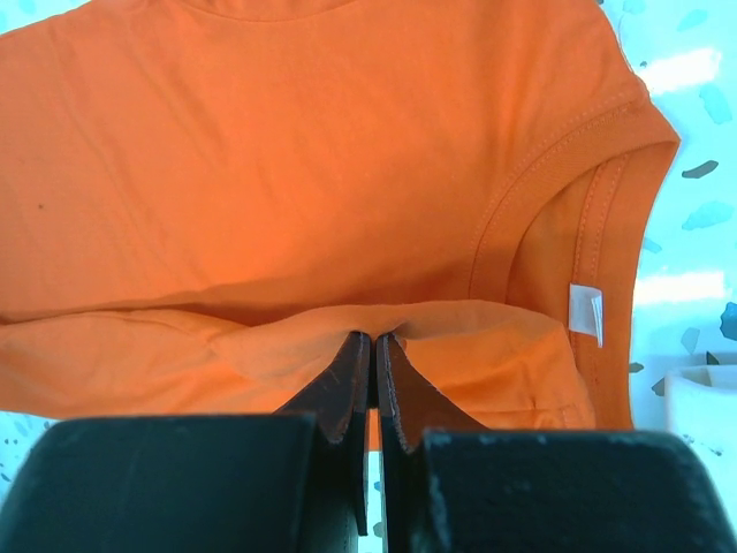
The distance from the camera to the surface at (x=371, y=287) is 28.2cm.
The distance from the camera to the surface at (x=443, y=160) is 24.4cm.
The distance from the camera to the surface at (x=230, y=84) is 27.4cm.
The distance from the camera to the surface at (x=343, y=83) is 25.1cm.
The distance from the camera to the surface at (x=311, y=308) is 30.2cm.
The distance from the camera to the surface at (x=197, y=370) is 34.1cm.
